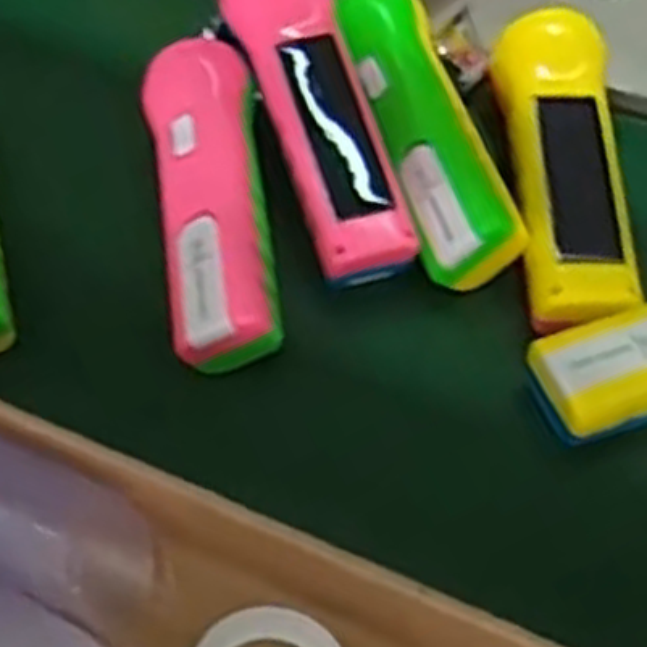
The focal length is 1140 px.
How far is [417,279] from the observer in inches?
20.52

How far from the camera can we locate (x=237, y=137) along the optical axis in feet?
1.685

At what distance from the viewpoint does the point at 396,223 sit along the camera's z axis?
500 millimetres

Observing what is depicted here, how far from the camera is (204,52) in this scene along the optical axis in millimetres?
531

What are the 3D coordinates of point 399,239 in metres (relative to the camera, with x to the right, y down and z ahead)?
(0.031, -0.036, 0.499)

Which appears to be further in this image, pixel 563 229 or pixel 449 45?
pixel 449 45

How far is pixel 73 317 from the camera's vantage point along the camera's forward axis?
60.8 cm

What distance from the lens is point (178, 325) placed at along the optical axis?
463 mm

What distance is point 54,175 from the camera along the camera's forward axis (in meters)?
0.611

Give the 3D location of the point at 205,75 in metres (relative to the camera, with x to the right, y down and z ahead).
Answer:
(-0.054, -0.113, 0.525)

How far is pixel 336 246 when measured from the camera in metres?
0.491

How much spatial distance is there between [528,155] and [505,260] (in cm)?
6.2

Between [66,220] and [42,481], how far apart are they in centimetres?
23.1

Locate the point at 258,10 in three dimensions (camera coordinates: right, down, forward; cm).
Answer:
(-3.0, -14.3, 53.0)

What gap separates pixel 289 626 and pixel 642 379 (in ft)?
0.560

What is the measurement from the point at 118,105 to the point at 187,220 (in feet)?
0.536

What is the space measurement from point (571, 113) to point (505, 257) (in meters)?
0.085

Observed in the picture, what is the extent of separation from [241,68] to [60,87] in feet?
0.513

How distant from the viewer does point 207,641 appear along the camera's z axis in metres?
0.381
